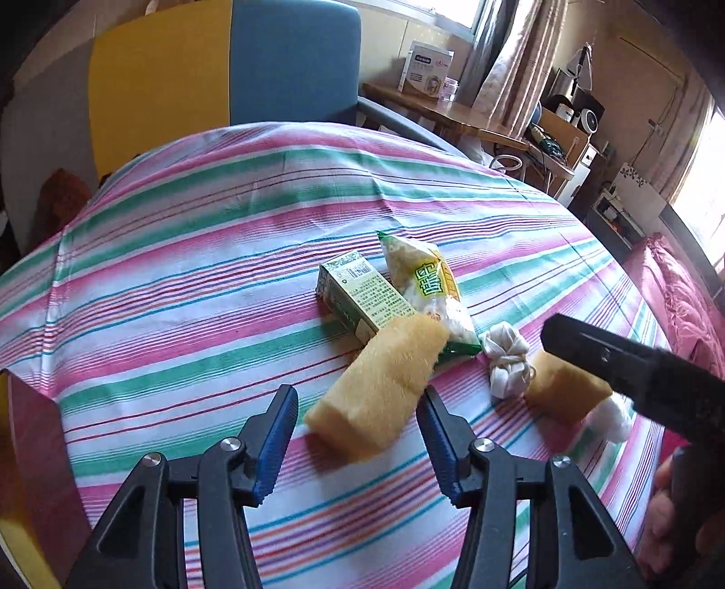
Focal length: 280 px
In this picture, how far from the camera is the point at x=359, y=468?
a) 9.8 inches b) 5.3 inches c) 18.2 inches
b)
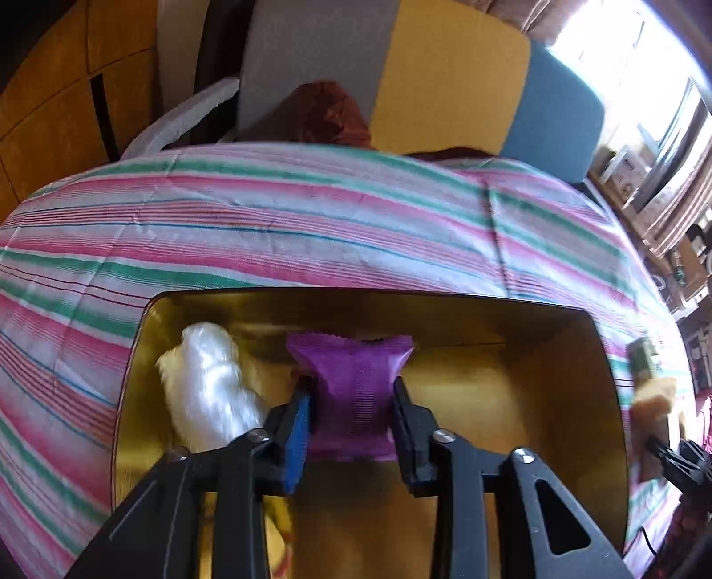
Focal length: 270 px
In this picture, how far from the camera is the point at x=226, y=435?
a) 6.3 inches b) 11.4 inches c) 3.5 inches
c)
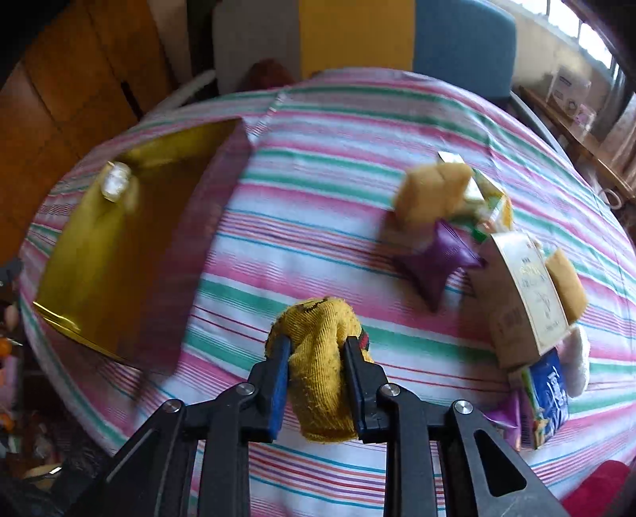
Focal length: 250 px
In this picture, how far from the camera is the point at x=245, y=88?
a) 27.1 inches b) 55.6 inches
a)
